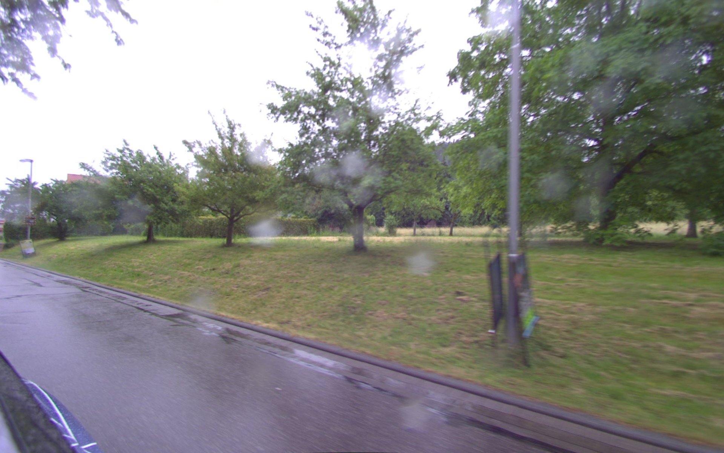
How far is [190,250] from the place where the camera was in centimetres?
1577

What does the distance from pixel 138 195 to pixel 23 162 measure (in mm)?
9996

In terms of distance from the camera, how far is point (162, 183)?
20.1 meters

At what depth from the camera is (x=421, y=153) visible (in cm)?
983

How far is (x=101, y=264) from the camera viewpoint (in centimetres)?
1640

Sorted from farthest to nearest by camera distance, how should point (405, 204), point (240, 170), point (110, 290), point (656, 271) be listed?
point (240, 170)
point (405, 204)
point (110, 290)
point (656, 271)

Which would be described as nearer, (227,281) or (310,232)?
(227,281)

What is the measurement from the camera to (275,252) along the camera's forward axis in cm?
1291

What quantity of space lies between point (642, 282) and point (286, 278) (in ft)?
23.0

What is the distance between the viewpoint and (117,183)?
1813 centimetres

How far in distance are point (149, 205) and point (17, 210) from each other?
17.3 meters

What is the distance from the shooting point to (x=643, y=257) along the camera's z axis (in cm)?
845

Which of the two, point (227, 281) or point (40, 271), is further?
point (40, 271)

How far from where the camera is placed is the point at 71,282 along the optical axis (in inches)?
502

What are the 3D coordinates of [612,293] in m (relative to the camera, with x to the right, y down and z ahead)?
(3.85, 1.00, 5.64)

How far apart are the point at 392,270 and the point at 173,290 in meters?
6.10

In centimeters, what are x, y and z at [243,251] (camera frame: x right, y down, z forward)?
(-412, 93, 1378)

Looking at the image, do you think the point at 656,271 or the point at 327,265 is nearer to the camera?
the point at 656,271

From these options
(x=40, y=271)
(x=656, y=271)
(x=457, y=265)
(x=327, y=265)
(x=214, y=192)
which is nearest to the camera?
(x=656, y=271)

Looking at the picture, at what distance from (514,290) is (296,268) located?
5.45 m

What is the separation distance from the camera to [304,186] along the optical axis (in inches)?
435

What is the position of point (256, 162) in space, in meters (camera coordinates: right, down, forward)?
(-3.85, -2.35, 14.57)

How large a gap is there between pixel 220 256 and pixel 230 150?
4290 millimetres
